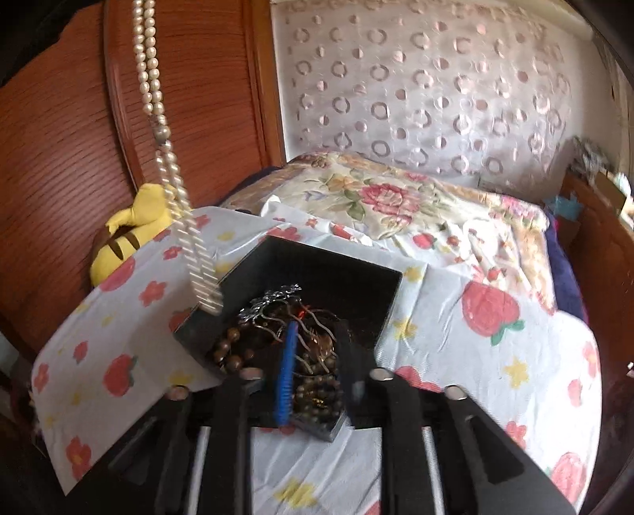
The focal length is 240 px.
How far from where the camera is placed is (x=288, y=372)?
80 millimetres

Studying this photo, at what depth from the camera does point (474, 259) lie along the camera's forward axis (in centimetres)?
62.4

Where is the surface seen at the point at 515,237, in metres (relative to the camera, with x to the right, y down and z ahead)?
(0.775, -0.116, 0.710)

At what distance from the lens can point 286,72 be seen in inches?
63.31

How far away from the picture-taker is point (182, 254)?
0.316 meters

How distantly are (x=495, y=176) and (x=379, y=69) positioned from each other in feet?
3.900

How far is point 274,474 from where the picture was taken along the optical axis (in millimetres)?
122

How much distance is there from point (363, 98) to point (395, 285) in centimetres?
192.9

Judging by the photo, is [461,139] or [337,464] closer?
[337,464]

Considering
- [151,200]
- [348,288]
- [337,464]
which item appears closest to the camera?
[337,464]

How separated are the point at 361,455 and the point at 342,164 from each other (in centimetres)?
122.6

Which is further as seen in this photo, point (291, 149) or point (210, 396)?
point (291, 149)

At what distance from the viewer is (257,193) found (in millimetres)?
950

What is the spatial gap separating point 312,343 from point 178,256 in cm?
24.9

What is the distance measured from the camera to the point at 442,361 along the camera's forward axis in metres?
0.176

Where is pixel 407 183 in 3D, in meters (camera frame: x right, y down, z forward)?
(0.437, -0.401, 1.060)

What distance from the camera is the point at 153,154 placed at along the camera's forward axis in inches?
25.94

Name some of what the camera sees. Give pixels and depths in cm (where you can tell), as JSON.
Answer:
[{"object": "wooden wardrobe", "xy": [59, 158]}, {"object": "black jewelry box", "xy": [329, 277], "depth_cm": 20.9}, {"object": "pearl necklace", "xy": [156, 103]}]
